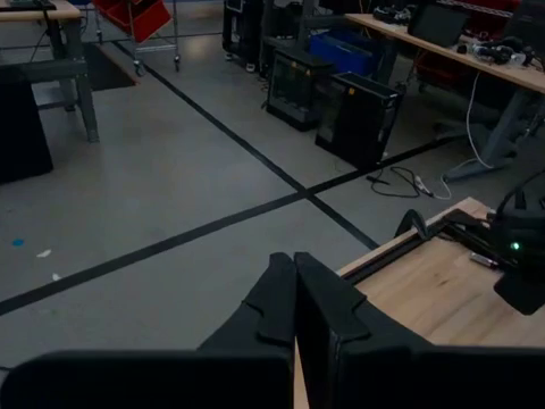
Prompt: How far apart are the spot at pixel x=18, y=178 and the spot at pixel x=299, y=53 in real space, point to point (meters)?
Response: 2.16 m.

Prompt: The spot at pixel x=174, y=337 — depth (meters)?
Response: 1.41 m.

Prompt: What is the distance between the camera and the spot at pixel x=72, y=168 (meters)?
Response: 2.21 m.

Prompt: depth of the spot at pixel x=216, y=155
Answer in meters.
Response: 2.55 m.

Prompt: Can you see whether the spot at pixel x=299, y=53 or the spot at pixel x=151, y=176 is farther from the camera?
Response: The spot at pixel x=299, y=53.

